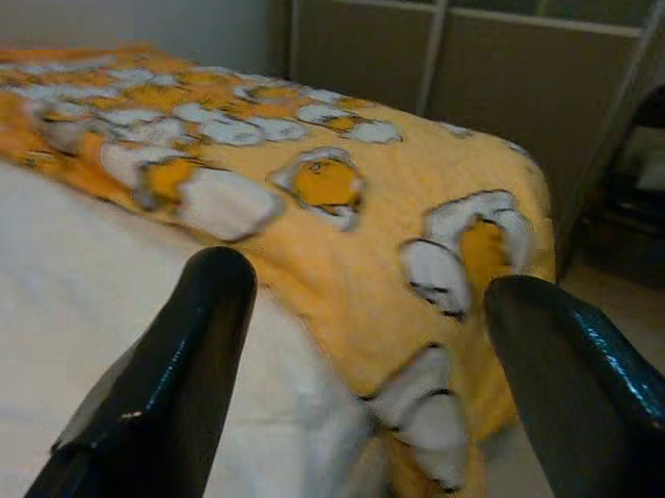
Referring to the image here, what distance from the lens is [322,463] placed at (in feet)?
1.14

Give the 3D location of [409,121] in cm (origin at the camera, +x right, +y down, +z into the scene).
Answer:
(16.2, -28.0, 91.3)

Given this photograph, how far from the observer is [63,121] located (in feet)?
2.11

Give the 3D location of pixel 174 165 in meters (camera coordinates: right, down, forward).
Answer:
(-0.192, -0.103, 0.505)

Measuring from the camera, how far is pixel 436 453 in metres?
0.42

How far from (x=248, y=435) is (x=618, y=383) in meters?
0.30

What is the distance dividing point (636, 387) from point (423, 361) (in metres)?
0.37

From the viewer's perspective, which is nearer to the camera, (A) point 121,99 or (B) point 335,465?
(B) point 335,465

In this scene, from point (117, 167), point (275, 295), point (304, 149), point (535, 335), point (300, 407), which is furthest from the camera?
point (304, 149)

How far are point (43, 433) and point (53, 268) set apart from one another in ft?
0.66

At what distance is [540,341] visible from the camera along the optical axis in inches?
3.15

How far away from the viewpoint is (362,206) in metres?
0.57

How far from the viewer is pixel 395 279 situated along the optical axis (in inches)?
17.52

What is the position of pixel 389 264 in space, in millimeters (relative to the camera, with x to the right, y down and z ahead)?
(63, 15, 492)

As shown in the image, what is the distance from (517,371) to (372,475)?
0.38 m

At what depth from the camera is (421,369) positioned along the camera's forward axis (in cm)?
41.8

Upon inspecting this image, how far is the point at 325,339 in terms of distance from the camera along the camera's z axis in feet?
1.24

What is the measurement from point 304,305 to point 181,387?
33.5cm

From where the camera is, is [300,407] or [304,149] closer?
[300,407]

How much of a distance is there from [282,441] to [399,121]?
0.74m

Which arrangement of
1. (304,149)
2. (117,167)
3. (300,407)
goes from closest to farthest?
(300,407)
(117,167)
(304,149)

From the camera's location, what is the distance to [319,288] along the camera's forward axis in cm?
39.8

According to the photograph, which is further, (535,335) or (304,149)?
(304,149)
